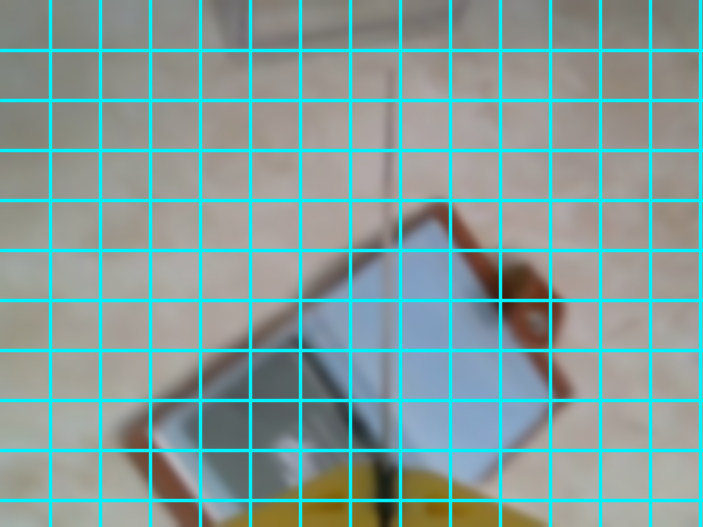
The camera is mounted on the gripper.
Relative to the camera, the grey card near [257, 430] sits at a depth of 0.263 m.
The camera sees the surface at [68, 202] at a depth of 0.260 m.
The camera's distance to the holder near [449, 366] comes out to 0.289 m.
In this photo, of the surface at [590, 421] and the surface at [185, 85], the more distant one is the surface at [590, 421].
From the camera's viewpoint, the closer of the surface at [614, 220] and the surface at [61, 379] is the surface at [61, 379].
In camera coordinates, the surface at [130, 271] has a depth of 0.265 m.
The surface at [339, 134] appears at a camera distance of 0.296 m.
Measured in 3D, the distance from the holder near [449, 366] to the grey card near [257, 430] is 0.080 m.
